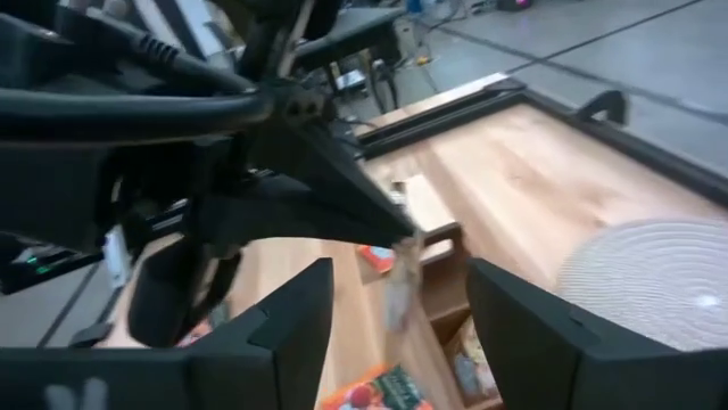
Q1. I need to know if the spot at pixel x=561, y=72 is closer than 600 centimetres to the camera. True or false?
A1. True.

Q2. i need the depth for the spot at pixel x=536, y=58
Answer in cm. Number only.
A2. 299.3

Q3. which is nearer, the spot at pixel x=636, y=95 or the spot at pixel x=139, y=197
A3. spot at pixel x=139, y=197

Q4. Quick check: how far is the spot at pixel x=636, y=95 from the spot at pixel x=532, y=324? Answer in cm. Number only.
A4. 270.5

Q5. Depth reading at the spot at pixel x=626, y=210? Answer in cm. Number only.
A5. 38.3

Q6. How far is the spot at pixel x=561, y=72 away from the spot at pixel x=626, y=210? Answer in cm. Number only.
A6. 277.2

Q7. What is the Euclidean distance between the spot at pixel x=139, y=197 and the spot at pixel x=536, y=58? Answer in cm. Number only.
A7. 344.2

